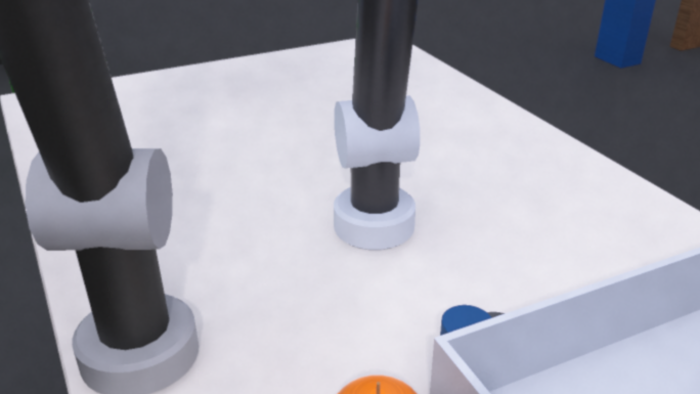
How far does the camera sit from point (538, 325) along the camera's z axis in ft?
1.724

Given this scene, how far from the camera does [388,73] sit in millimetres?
607

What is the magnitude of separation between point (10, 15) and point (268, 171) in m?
0.491

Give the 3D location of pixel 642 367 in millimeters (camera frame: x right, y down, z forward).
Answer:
(241, 141, 560)

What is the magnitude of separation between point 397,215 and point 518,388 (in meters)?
0.224

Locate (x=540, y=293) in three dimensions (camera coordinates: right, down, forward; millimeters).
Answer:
(181, 91, 648)

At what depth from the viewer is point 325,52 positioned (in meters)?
1.212

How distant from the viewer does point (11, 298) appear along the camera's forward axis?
1.755m

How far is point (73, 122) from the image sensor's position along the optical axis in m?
0.422

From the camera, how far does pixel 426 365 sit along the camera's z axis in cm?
56.9

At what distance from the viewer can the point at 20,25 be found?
14.80 inches

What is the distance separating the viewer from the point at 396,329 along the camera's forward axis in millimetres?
608

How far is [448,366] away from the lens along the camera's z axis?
47.8 cm

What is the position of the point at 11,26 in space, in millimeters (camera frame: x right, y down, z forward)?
(-178, -90, 376)

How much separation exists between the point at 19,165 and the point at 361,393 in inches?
23.78

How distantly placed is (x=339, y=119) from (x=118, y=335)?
0.283 m

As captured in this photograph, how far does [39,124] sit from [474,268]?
0.418 m

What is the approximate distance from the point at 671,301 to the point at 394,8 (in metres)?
0.346
